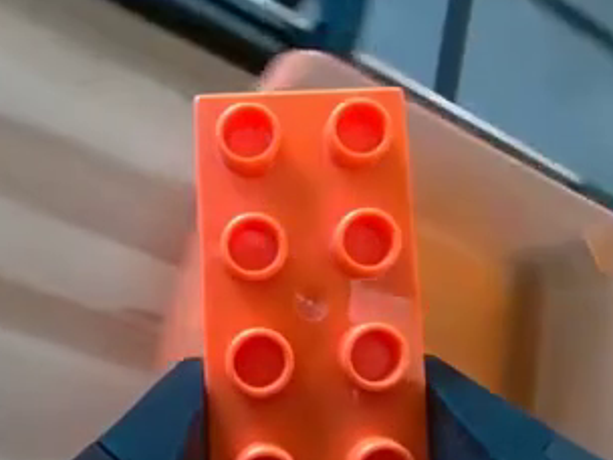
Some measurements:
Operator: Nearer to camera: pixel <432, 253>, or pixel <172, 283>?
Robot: Pixel <172, 283>
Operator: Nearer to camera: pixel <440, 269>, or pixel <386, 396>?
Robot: Pixel <386, 396>
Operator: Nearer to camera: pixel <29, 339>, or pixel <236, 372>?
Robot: Pixel <236, 372>
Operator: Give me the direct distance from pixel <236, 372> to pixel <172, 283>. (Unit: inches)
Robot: 6.8 inches
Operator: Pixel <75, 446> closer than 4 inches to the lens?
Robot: Nope
